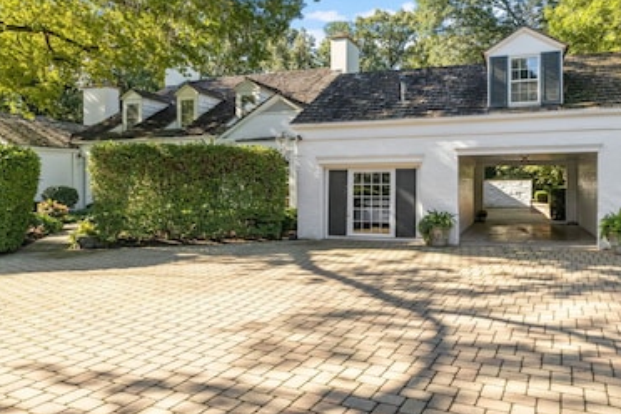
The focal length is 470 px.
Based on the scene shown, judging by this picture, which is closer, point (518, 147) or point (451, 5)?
point (518, 147)

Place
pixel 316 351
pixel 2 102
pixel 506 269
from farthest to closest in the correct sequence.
1. pixel 2 102
2. pixel 506 269
3. pixel 316 351

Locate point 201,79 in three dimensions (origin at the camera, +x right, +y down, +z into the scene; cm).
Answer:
(-632, -769, 2884)

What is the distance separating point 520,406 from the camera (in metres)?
3.67

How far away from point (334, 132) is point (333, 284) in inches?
282

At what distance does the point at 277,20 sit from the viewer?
13.4m

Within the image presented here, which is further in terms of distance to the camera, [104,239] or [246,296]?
[104,239]

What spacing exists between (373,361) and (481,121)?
986 cm

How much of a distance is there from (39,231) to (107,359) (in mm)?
12306

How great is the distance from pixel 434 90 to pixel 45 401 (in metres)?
13.1

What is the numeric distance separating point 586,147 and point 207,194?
1069cm

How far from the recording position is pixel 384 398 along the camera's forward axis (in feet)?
13.0

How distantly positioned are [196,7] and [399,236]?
8.39m

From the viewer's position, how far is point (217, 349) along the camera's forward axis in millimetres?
5261

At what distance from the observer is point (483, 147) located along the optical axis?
42.2 feet

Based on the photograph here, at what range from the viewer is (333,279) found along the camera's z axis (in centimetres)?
879

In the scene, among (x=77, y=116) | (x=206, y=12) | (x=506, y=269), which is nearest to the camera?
(x=506, y=269)

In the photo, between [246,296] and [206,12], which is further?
[206,12]

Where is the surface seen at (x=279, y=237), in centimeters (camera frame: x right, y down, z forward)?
(-86, 94, 1514)

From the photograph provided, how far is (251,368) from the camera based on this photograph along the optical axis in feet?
15.5

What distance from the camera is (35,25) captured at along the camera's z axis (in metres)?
15.6

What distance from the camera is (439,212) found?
13246 millimetres

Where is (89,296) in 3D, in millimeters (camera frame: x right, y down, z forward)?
(-3337, 1352, 7874)
